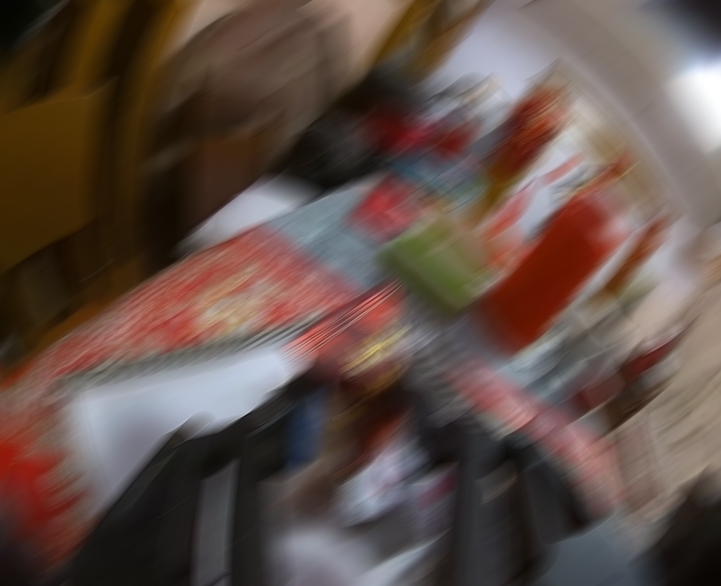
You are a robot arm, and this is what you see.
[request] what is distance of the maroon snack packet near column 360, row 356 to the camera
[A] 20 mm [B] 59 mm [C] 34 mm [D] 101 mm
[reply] D
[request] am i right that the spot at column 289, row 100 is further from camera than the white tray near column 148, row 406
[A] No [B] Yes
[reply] B
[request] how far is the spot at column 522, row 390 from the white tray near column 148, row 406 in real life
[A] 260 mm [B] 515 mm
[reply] B
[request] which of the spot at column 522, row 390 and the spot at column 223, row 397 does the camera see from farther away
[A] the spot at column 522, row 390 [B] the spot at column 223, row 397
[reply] A
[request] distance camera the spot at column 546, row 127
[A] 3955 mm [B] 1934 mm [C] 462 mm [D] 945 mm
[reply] B
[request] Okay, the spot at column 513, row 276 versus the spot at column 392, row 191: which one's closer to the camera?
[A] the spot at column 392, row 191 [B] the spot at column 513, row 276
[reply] B
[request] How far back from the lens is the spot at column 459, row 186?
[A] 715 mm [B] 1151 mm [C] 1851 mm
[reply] B
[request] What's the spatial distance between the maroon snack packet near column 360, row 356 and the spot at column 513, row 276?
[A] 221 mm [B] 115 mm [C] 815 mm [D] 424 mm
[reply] D
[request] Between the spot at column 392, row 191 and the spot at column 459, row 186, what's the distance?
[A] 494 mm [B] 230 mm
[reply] A
